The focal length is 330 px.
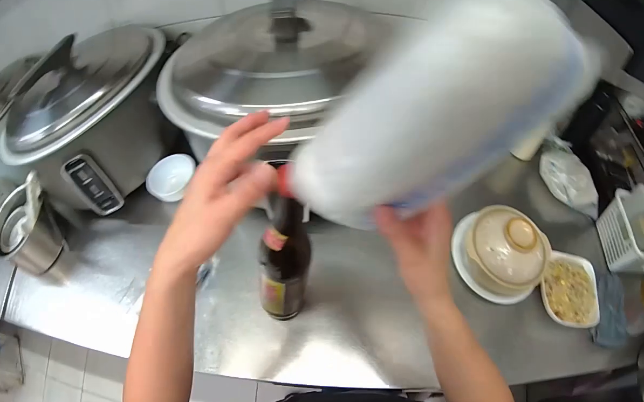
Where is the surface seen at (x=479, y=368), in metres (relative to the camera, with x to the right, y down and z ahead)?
(0.171, 0.175, 0.294)

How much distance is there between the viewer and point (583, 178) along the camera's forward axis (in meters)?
0.593

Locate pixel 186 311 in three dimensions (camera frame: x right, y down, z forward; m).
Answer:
(-0.113, 0.089, 0.247)

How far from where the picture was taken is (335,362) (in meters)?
0.658

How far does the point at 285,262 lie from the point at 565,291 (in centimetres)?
49.1

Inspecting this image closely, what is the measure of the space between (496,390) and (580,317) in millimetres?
323

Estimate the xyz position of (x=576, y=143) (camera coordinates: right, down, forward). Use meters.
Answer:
(0.723, -0.198, 0.741)

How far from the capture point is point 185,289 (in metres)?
0.240

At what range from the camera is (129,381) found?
24.4cm

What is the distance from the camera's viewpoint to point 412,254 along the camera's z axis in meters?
0.278

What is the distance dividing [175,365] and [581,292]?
649 mm

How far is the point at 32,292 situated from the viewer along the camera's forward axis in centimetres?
52.7

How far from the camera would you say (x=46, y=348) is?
1147 mm

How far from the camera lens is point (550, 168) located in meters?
0.640

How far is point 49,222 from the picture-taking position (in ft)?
1.744

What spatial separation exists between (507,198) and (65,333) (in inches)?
42.88

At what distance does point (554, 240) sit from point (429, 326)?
22.81 inches

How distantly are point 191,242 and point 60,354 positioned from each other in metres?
1.675
